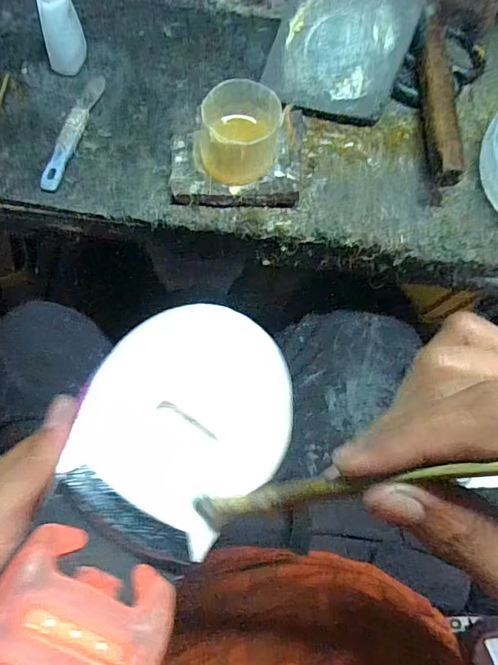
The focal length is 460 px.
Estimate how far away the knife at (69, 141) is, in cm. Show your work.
Edge pixels: (98, 76), (44, 192)
True size across the line of sight ≈ 12.3 cm
Size in pixels = √((98 − 44)² + (192 − 76)²) = 128 px
Distance = focal length × true size / size in pixels = 460 × 12.3 / 128 = 44.2 cm
